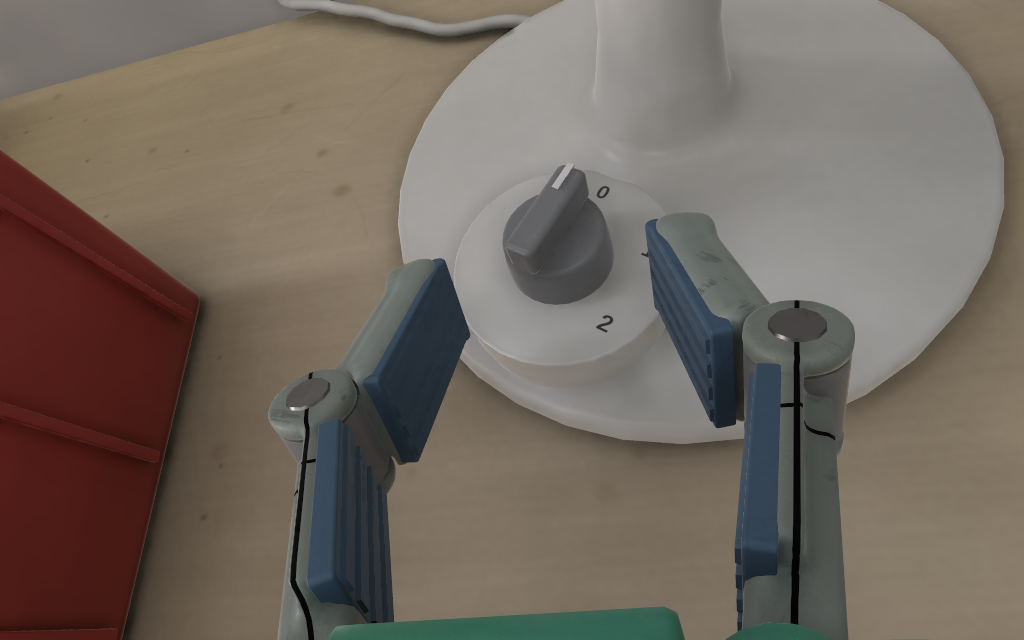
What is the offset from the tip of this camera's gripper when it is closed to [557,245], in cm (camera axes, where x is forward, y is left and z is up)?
(3.5, -0.4, 1.8)

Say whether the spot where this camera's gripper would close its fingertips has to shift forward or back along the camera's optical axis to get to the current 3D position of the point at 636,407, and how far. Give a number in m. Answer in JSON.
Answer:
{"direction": "forward", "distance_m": 0.046}

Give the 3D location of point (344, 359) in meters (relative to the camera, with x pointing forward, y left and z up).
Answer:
(0.109, 0.031, -0.007)

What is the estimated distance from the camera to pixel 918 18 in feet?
0.756

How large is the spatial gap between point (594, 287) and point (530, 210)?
0.098ft

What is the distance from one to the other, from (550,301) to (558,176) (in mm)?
36

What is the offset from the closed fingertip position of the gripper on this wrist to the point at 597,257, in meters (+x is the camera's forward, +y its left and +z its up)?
(0.033, -0.015, 0.014)

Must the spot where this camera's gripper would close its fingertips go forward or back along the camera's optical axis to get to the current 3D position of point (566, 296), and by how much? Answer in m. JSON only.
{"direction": "forward", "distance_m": 0.040}

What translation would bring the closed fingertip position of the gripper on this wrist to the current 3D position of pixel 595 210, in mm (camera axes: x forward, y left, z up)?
(37, -15, 28)

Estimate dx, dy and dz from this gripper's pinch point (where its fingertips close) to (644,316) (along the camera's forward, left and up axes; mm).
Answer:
(36, -29, -2)

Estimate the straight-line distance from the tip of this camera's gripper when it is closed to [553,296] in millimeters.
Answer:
40

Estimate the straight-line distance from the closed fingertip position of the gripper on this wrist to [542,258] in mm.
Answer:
32

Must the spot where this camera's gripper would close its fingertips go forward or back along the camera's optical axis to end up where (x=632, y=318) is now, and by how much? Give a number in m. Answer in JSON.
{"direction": "forward", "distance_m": 0.037}

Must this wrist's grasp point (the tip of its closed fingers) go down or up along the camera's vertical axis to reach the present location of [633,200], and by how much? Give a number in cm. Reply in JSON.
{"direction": "up", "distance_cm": 3.4}

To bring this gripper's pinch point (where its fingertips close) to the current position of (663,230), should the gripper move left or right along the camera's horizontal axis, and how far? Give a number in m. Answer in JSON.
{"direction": "right", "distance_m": 0.022}

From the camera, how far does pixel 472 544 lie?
0.183 m

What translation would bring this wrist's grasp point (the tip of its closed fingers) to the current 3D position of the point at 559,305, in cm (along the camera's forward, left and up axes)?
(4.4, -0.6, 0.1)

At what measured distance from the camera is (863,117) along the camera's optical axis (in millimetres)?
185

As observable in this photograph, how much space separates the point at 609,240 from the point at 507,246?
0.103ft

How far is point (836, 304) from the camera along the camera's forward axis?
167 millimetres
